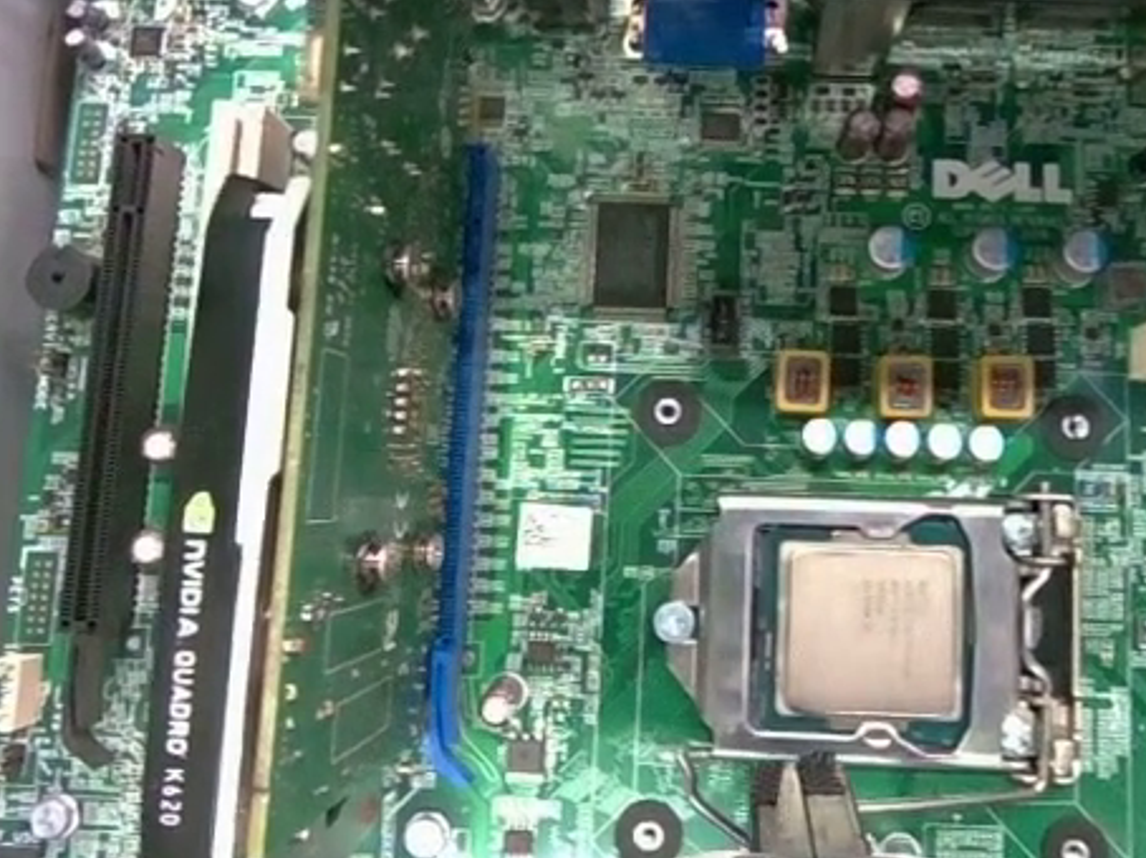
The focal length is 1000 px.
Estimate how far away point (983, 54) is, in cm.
19.4
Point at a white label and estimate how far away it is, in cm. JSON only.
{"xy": [554, 533], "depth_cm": 18.1}
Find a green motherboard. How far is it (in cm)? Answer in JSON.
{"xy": [740, 306], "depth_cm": 18.6}
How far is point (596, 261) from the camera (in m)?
0.186
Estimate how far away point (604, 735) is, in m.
0.177
